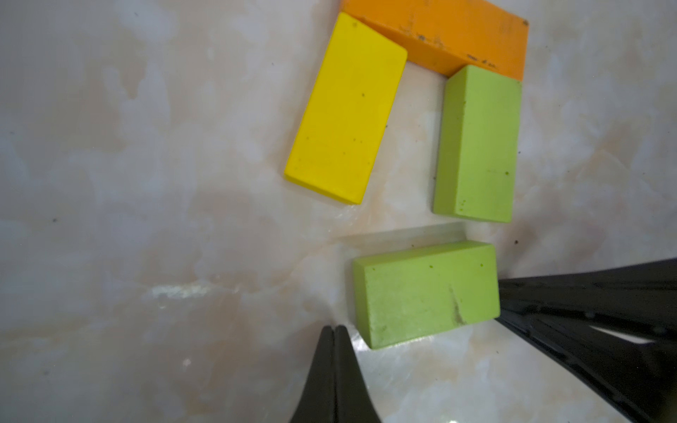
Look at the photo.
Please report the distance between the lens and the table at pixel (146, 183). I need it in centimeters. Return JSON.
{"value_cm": 8.3}
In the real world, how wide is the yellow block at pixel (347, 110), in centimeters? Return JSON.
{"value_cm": 2.9}
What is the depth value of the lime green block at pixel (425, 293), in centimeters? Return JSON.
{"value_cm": 9.3}
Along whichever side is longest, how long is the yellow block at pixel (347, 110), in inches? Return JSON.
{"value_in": 2.4}
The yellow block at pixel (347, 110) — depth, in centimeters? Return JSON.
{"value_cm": 8.6}
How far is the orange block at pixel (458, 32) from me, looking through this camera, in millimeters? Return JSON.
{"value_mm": 98}
